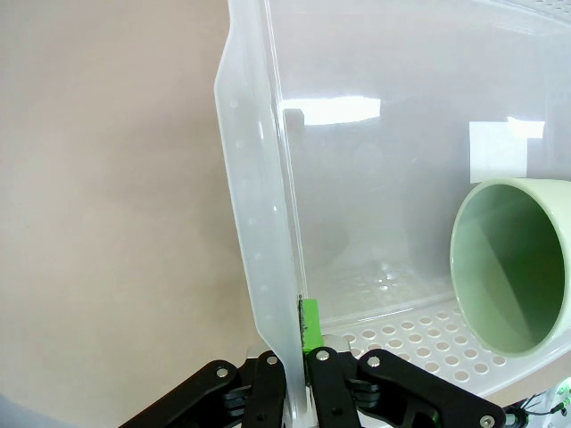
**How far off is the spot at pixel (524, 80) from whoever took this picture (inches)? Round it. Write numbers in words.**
six inches

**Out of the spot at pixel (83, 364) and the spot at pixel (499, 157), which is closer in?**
the spot at pixel (499, 157)

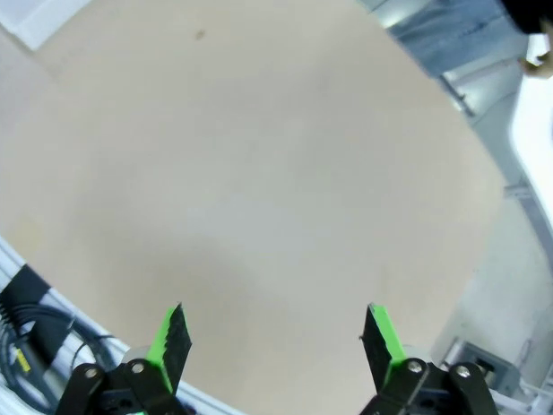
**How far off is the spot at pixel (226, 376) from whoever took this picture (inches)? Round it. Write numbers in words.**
fourteen inches

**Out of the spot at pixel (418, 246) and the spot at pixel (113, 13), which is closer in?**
the spot at pixel (113, 13)

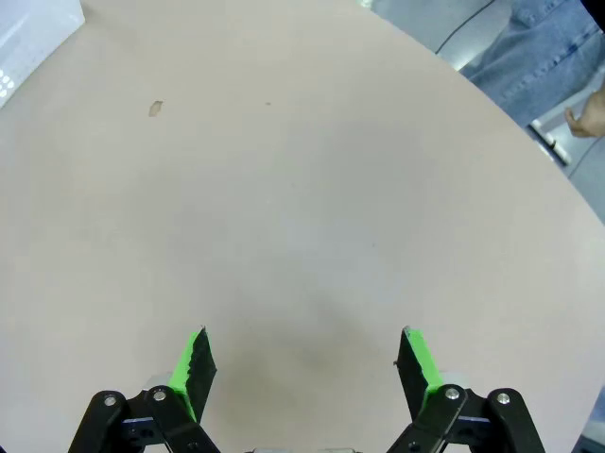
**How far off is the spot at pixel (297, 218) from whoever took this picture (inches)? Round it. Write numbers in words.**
ten inches

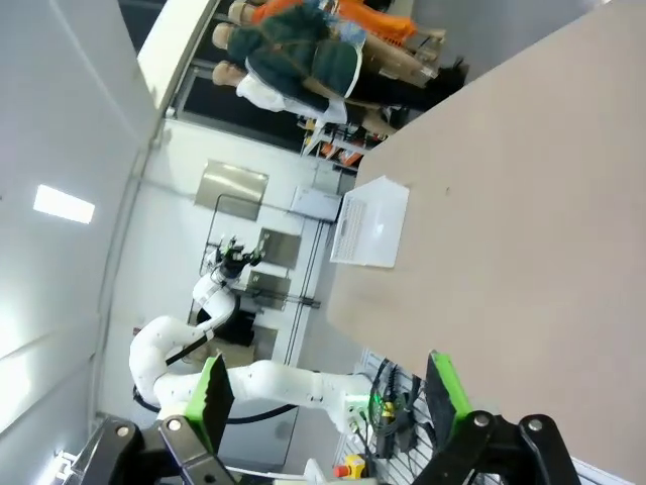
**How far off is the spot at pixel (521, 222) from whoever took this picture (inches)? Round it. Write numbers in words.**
nineteen inches

